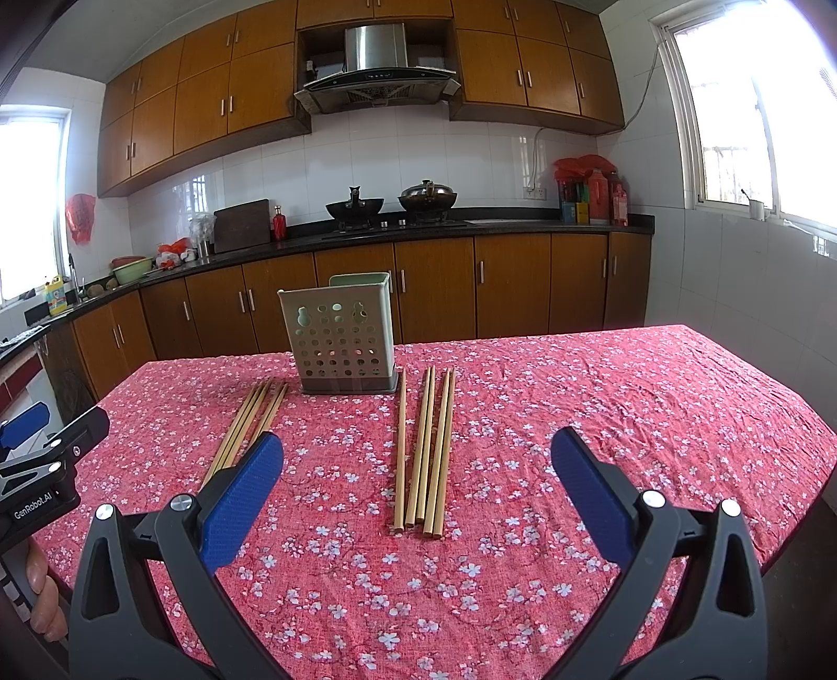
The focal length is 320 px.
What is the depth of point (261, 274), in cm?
142.5
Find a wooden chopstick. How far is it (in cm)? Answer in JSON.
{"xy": [449, 419], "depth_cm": 34.5}
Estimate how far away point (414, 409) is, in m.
0.375
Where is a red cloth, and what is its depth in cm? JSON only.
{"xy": [344, 598], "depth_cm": 15.9}
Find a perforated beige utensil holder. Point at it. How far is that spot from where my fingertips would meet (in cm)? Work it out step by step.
Where the fingertips would meet: pixel (420, 429), depth ≈ 12.9 cm
Perforated beige utensil holder: pixel (338, 327), depth ≈ 37.8 cm
Ahead = object depth - fingertip depth = 37.8 - 12.9 = 24.9 cm
Right of the fingertips ≈ -9.5 cm
Down from the fingertips ≈ -5.2 cm
Straight-line distance = √(ahead² + right² + down²) = √(24.9² + (-9.5)² + (-5.2)²) = 27.2 cm
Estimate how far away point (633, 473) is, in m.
0.230
